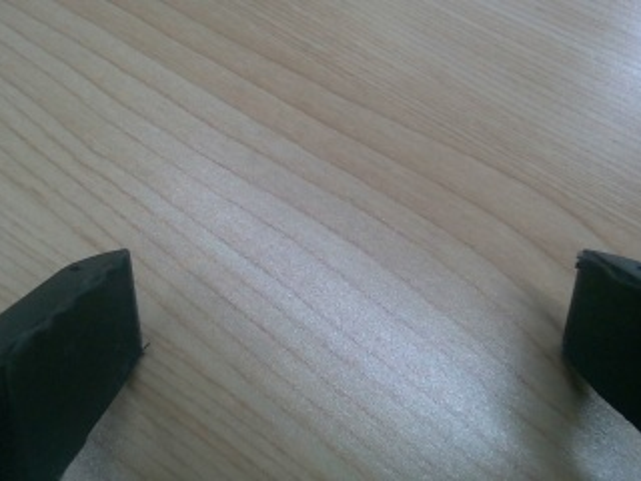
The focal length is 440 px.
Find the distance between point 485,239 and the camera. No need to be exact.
4 inches
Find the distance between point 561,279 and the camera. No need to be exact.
4 inches
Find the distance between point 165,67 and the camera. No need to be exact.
5 inches
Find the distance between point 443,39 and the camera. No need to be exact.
6 inches
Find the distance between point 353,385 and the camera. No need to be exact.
4 inches
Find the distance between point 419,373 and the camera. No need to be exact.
4 inches
